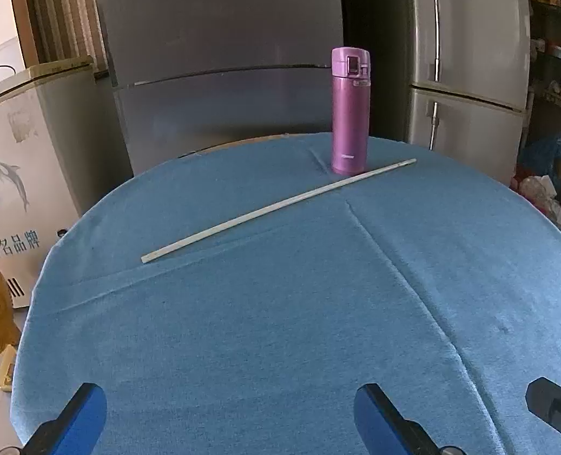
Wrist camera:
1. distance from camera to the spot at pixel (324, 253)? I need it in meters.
0.391 meters.
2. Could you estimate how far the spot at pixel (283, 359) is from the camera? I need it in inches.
10.5 inches.
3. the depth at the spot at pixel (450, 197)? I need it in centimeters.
53.7 centimeters.
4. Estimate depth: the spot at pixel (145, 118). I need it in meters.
0.766 meters.
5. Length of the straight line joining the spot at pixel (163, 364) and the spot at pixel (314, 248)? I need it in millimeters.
221 millimeters.
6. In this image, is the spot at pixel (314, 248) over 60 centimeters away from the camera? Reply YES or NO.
NO.
